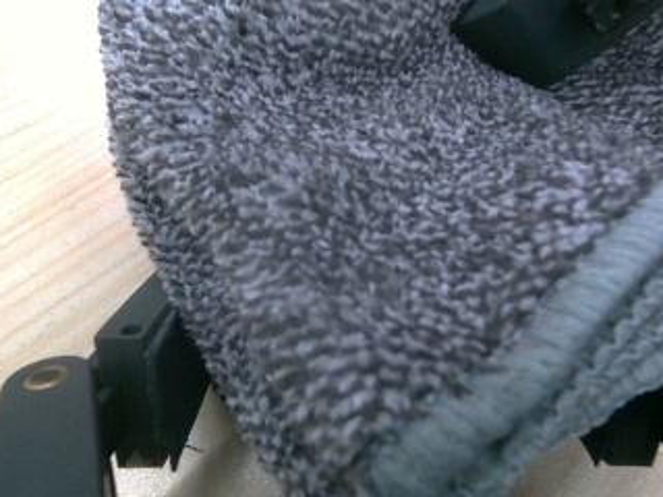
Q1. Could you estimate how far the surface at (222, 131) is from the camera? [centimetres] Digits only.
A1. 7.0

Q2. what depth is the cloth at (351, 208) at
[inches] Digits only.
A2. 2.5

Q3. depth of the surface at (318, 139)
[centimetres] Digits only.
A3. 7.1

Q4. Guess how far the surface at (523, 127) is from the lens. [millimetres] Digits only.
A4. 72

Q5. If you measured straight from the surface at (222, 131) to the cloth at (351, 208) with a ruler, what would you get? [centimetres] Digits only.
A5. 2.4

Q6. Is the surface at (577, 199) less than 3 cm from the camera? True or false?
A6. False.

